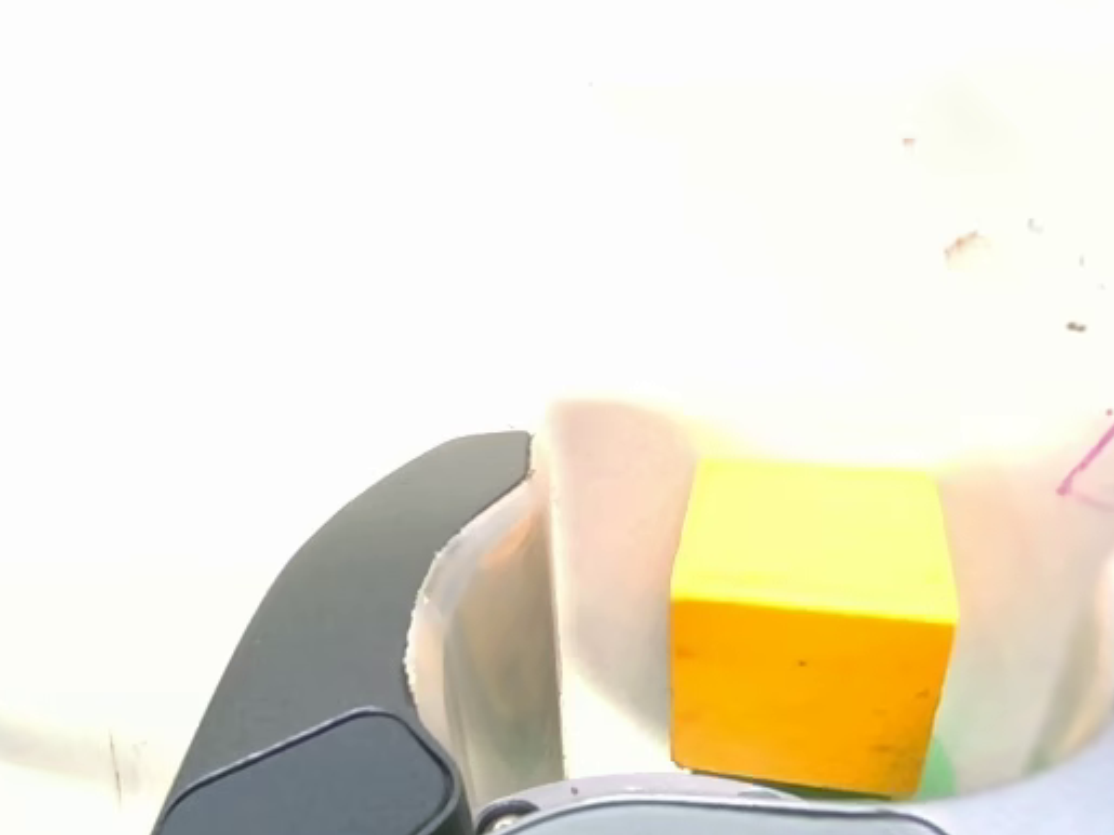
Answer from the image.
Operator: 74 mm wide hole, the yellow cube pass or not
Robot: Yes.
